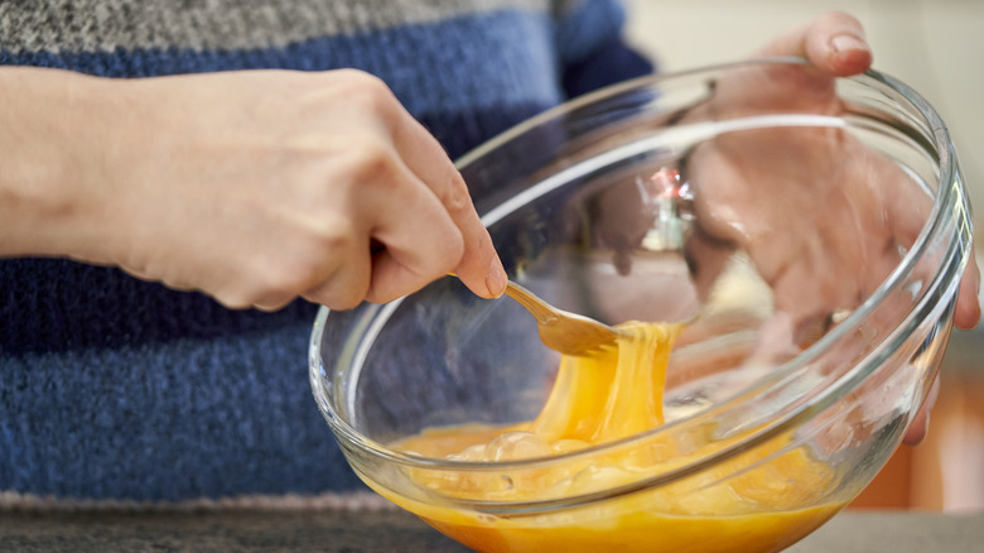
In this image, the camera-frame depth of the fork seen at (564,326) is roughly 0.54 metres.
